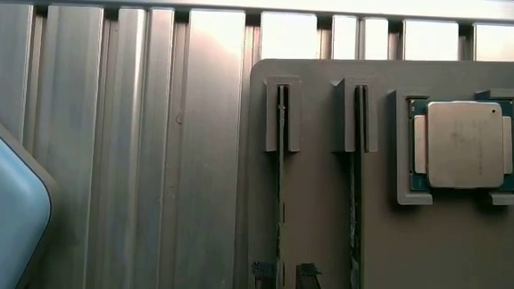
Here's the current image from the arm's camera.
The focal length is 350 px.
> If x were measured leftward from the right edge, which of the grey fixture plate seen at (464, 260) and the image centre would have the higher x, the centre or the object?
the centre
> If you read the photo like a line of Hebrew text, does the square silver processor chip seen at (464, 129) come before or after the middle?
before
